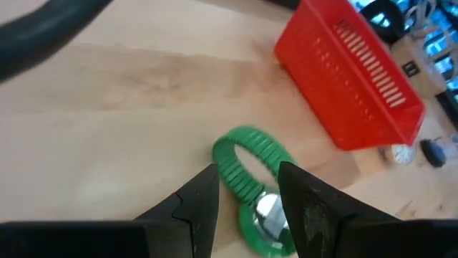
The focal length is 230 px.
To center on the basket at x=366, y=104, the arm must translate right.
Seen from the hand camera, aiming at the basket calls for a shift up.
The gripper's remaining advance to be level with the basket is 8.3 centimetres.
